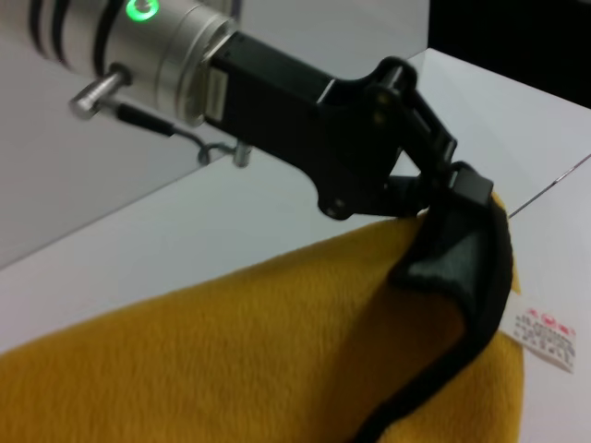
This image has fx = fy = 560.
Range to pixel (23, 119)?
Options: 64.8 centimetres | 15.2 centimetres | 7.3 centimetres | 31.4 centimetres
64.8 centimetres

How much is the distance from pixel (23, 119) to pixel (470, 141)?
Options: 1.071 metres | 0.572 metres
0.572 metres

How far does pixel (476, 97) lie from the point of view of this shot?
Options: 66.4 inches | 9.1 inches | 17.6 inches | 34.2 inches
34.2 inches

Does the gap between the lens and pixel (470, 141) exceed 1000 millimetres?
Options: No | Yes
No

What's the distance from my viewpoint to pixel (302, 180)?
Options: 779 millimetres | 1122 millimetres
779 millimetres

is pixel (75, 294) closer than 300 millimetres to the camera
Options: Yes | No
No

